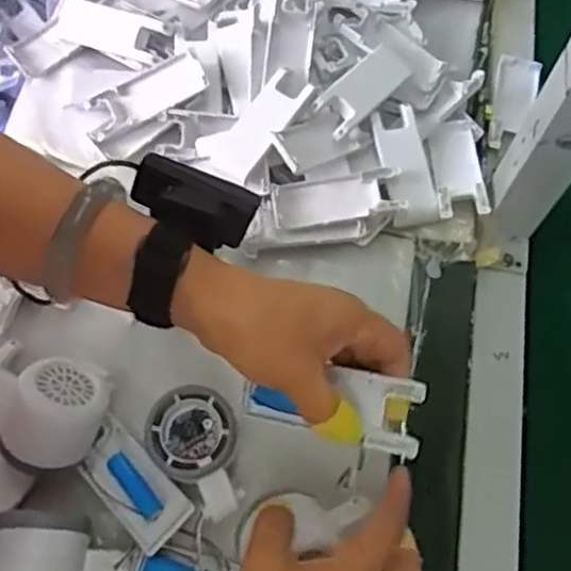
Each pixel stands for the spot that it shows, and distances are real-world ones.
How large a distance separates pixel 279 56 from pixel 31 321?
0.947 ft

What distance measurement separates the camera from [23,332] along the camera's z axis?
1.738 ft

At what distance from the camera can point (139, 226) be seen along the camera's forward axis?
1.237 feet

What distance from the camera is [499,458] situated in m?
0.528

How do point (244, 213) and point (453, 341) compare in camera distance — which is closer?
point (244, 213)

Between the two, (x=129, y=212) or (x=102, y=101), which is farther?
(x=102, y=101)

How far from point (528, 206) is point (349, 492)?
0.245 metres

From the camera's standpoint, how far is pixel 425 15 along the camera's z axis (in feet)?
2.031

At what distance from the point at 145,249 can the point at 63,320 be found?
0.653 ft

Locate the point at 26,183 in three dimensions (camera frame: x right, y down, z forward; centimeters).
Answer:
(-13.6, -5.5, 37.3)

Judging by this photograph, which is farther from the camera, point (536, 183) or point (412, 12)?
point (412, 12)

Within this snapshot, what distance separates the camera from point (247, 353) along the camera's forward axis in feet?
1.212

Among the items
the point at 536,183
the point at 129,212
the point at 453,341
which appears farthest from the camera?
the point at 453,341

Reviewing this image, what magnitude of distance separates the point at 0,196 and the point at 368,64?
33.7 cm

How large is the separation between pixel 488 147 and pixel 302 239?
189 mm

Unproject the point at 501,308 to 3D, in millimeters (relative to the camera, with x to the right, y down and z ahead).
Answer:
(172, 16, 559)

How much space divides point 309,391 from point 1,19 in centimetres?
69.8

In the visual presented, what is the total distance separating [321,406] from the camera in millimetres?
372

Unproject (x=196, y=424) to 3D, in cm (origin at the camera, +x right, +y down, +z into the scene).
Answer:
(-5.6, 8.7, 47.3)

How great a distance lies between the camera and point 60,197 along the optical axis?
37.6 cm

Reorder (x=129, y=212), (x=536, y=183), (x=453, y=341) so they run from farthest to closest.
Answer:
(x=453, y=341) > (x=536, y=183) > (x=129, y=212)

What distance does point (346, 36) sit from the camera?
584mm

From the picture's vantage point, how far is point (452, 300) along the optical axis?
0.569 metres
